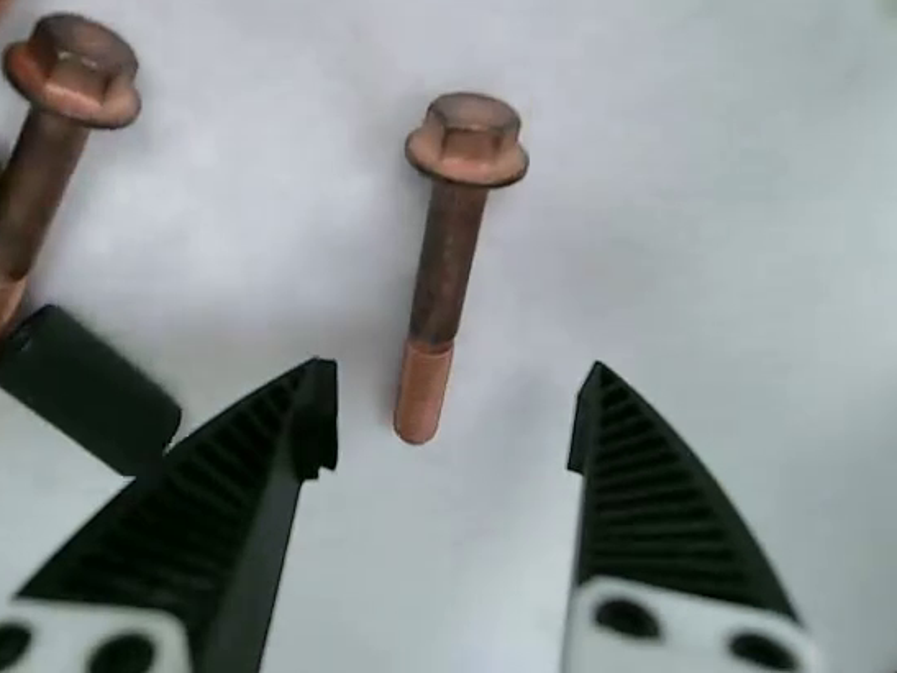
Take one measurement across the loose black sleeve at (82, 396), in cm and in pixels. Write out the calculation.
Actual size ≈ 1.9 cm
Edge pixels: (58, 429), (116, 352)
Apparent size = √((116 − 58)² + (429 − 352)²) = 96 px
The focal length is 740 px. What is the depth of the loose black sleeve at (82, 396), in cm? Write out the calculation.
Distance from the camera = focal length × actual size / apparent size = 740 × 1.9 / 96 = 14.6 cm
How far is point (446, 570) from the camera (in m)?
0.192
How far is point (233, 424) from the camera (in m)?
0.113
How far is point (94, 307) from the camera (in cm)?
15.0
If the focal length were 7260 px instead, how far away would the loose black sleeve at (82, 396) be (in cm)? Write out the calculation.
Distance from the camera = focal length × actual size / apparent size = 7260 × 1.9 / 96 = 143.7 cm
